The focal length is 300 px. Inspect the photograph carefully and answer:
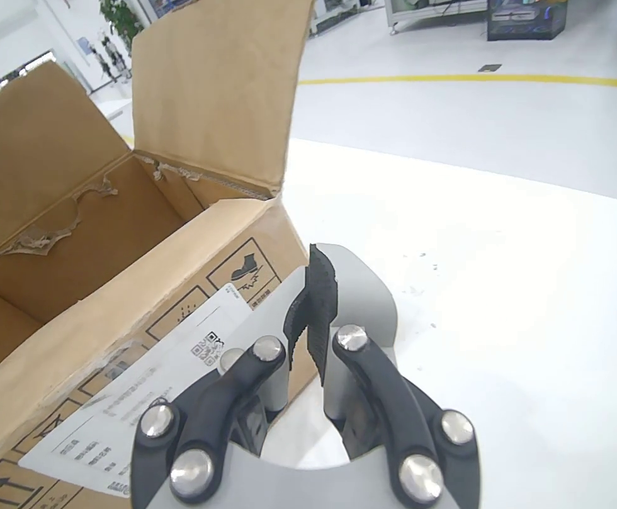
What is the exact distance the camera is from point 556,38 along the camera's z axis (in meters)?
1.946

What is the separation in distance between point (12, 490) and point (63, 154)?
0.909 feet

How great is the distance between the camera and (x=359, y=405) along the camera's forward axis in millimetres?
80

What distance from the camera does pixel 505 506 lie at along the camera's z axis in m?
0.158

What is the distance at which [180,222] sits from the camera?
37.7cm

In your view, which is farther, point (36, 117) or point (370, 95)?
point (370, 95)

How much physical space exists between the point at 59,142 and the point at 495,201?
439mm

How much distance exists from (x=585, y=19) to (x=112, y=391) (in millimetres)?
3305

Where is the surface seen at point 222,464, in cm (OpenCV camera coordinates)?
(-1.8, 4.3, 5.8)

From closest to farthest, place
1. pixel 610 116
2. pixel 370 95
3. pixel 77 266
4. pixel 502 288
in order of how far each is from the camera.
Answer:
1. pixel 502 288
2. pixel 77 266
3. pixel 610 116
4. pixel 370 95

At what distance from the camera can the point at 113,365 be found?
0.455ft

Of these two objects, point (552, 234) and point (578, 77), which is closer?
point (552, 234)

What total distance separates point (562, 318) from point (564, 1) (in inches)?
110.78

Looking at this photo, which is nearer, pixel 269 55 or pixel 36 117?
pixel 269 55

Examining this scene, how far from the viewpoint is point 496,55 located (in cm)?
203.4

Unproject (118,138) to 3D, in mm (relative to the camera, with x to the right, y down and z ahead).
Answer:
(-199, -119, 314)

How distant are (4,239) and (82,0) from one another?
25.320ft

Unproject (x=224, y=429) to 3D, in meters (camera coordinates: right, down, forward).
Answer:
(-0.019, 0.039, 0.065)

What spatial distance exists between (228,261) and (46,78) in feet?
0.871

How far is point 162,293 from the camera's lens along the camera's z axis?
0.480 feet

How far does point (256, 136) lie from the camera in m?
0.174

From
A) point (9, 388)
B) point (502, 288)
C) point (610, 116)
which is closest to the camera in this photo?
point (9, 388)

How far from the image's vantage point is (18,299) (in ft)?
0.939
